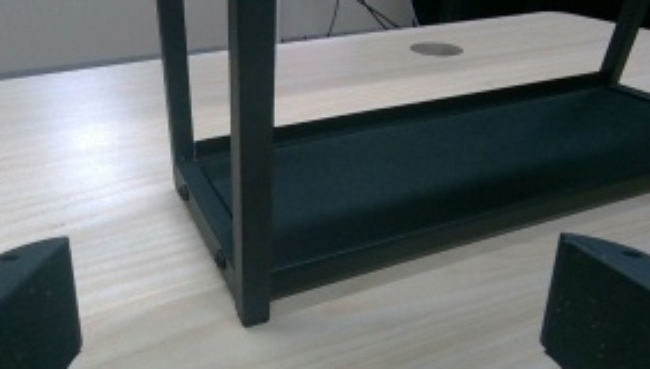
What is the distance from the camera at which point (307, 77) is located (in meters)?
0.318

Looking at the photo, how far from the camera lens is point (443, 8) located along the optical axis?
4.030 feet

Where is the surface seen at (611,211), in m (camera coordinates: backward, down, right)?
(-0.189, 0.010, 0.101)

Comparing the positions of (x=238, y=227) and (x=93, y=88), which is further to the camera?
(x=93, y=88)

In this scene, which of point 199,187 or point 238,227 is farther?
point 199,187

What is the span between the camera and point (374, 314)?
0.137 m

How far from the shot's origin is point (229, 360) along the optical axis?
120mm

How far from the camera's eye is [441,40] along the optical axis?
410 mm

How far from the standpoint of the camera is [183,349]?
122 mm

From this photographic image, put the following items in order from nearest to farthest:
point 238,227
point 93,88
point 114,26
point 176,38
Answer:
point 238,227
point 176,38
point 93,88
point 114,26

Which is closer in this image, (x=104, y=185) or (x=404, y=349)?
(x=404, y=349)

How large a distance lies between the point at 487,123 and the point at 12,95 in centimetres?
26.6

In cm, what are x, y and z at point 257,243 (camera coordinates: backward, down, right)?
(-12.0, 1.4, -1.7)

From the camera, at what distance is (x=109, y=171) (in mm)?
206

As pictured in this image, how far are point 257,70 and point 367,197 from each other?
0.083 meters

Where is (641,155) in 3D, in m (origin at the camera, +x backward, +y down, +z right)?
(-0.214, -0.011, 0.125)

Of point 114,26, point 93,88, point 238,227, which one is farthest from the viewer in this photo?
point 114,26

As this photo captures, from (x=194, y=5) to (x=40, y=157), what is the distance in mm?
1223

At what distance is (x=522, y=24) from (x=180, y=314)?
1.410 ft

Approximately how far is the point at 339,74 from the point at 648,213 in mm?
190

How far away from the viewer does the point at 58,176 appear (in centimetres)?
20.1

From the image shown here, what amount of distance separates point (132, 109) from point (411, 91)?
161mm

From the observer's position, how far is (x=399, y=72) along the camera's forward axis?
0.334 metres
